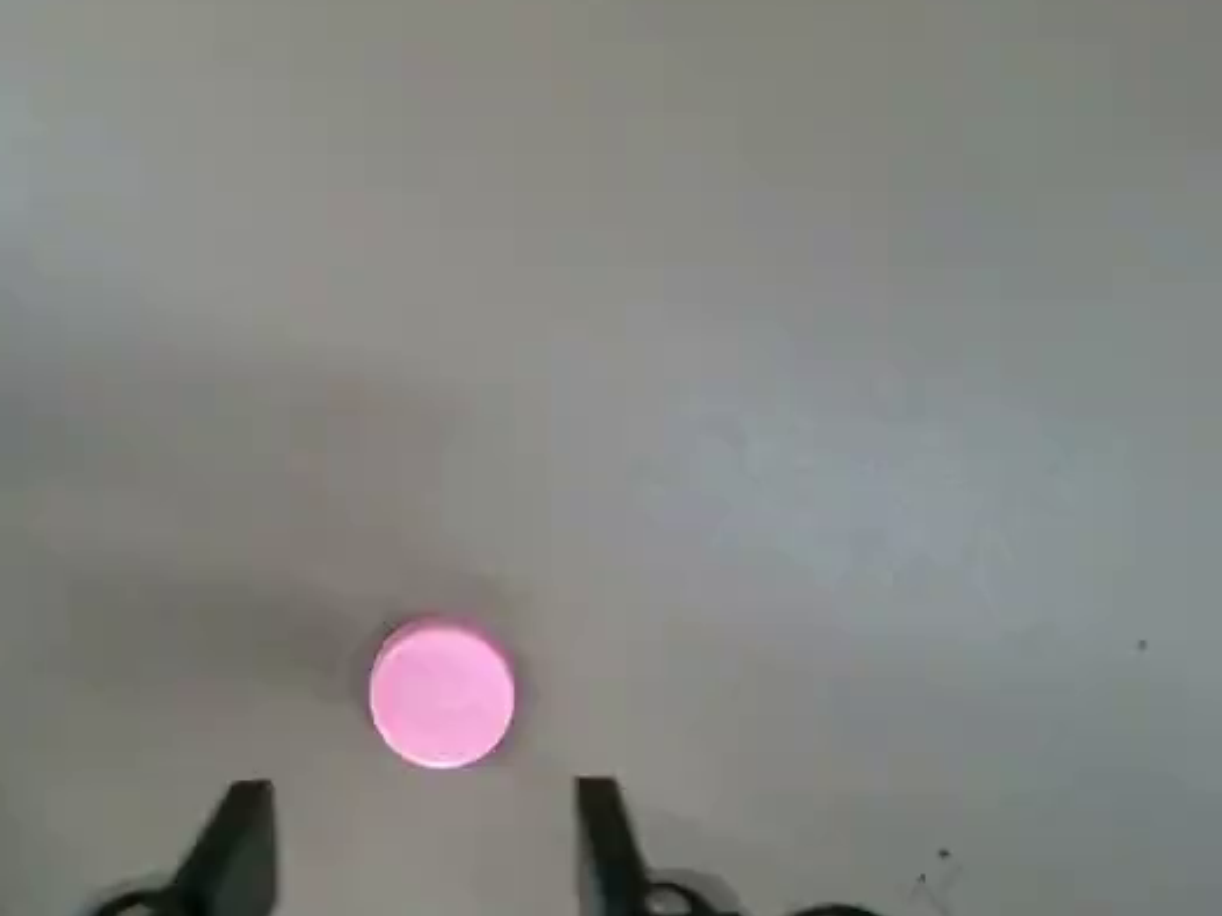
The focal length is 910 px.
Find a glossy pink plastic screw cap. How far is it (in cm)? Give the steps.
Position in the image: (442, 678)
Endpoints: (442, 620), (442, 767)
Size in the image = 767 - 620 = 147 px
Physical size ≈ 3.9 cm
Depth = focal length · physical size / size in the image = 910 · 3.9 / 147 = 24.1 cm
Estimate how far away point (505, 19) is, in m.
0.24
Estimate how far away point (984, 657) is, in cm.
25.3
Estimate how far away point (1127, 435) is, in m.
0.25
